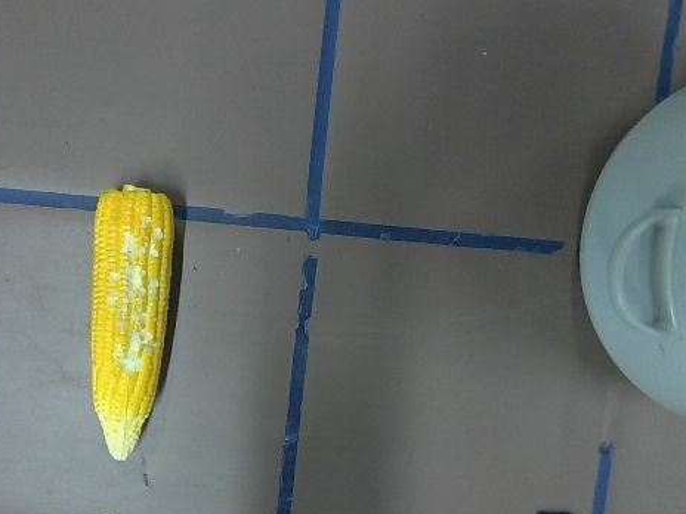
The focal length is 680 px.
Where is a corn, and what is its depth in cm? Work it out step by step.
Location: (135, 216)
Edges: (119, 460), (137, 188)
Size in pixels = √((137 − 119)² + (460 − 188)²) = 273 px
Real size ≈ 18.9 cm
Depth = focal length × real size ÷ size in pixels = 680 × 18.9 ÷ 273 = 47.1 cm
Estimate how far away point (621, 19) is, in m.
0.479
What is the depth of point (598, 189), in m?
0.469
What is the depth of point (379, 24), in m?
0.469
